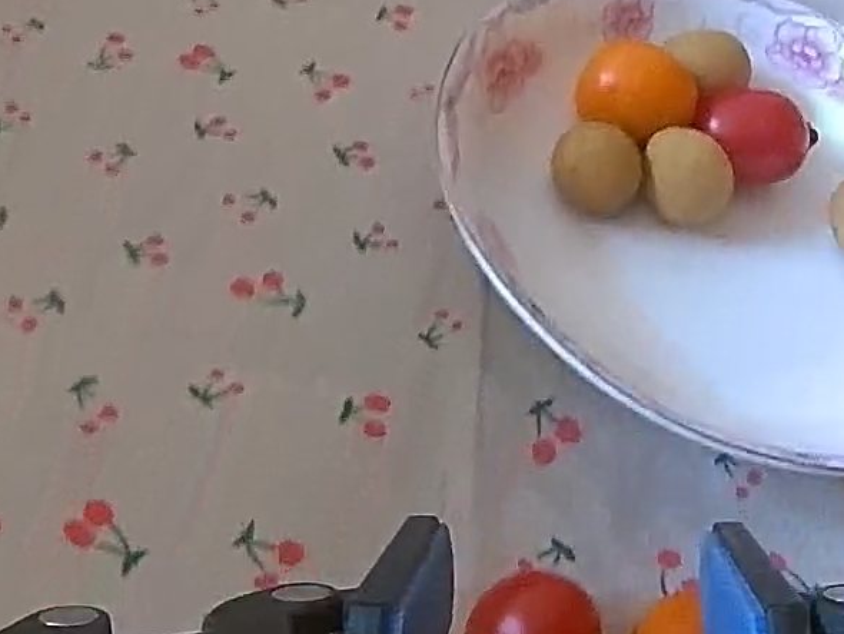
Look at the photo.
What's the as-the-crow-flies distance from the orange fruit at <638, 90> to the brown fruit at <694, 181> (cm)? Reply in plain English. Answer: About 3.2 cm, straight-line.
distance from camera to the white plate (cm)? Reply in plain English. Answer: Around 29.2 cm.
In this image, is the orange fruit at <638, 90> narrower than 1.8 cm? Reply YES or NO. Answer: NO
